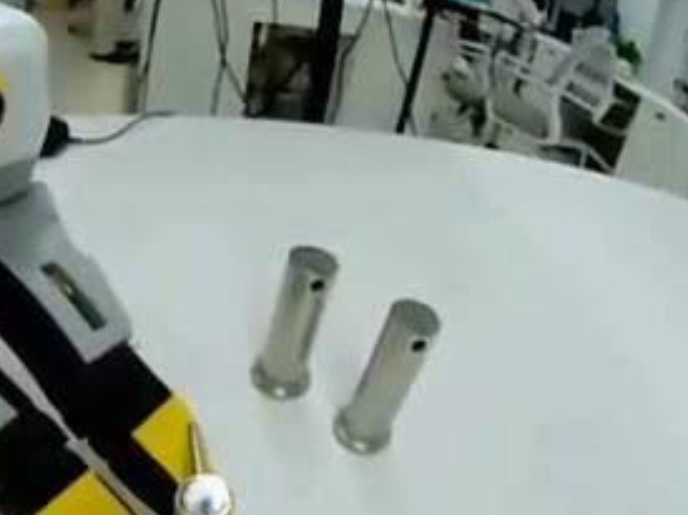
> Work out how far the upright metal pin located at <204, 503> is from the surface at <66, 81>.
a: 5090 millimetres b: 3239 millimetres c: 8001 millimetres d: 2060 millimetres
b
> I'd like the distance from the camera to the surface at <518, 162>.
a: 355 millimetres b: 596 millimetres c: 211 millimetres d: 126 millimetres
b
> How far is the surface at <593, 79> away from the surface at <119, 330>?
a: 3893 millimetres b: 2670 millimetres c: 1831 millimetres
a
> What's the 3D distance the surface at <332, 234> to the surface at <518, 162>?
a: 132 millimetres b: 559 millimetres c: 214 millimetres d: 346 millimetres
d
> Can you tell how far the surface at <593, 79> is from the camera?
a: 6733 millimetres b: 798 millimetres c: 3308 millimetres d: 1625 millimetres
c
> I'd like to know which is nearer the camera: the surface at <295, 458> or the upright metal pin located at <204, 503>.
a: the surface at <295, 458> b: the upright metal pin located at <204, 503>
b
